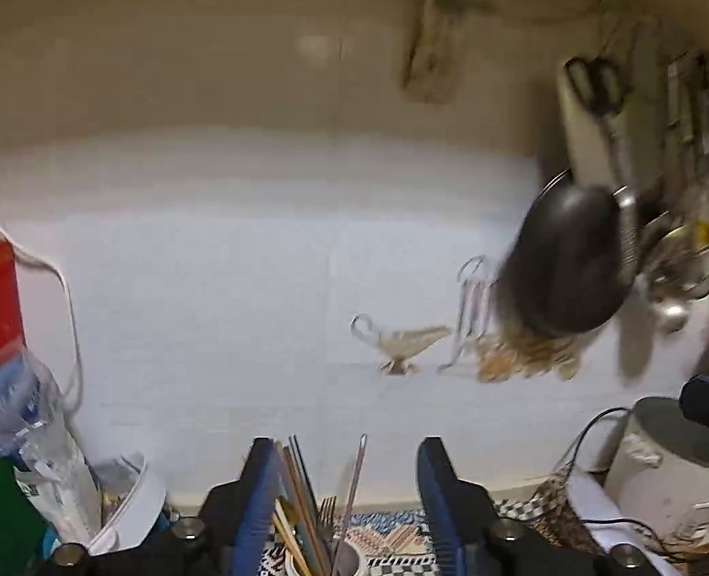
What's the depth of point (339, 40) in this frame?
A) 0.695 meters B) 0.433 meters C) 0.169 meters D) 0.271 meters
B
I want to know how far point (77, 141) is from the camera.
A) 0.406 meters B) 0.986 meters C) 0.633 meters
A
is point (20, 282) closer than 0.9 meters to the camera
A) Yes B) No
A
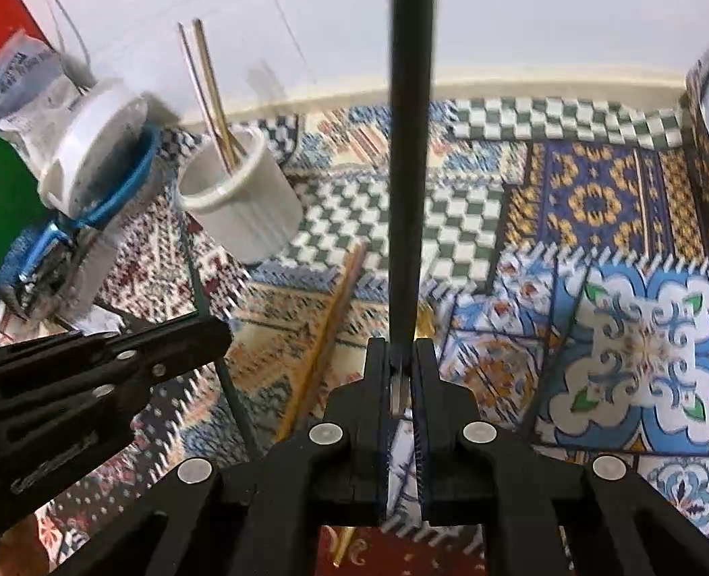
What's the depth of point (532, 9) in this frame?
A) 0.536 meters B) 0.381 meters C) 0.271 meters
C
I want to know how far point (475, 179) is from the camera.
A) 0.337 meters B) 0.161 meters
A
is point (281, 351) closer than 0.5 meters to the camera
A) No B) Yes
B
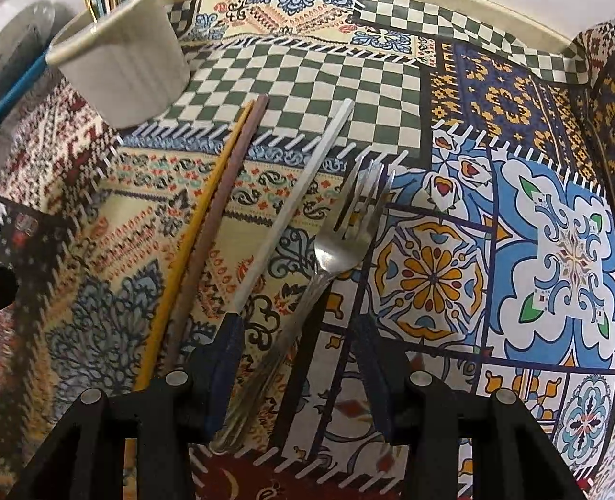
What's the depth of point (274, 132) in this frame?
A) 0.314 meters B) 0.169 meters
B
I want to know how far point (278, 12) is from the camera.
A) 0.103 meters B) 0.214 meters
B
is point (462, 285) closer than 0.06 meters to the camera
A) No B) Yes
A
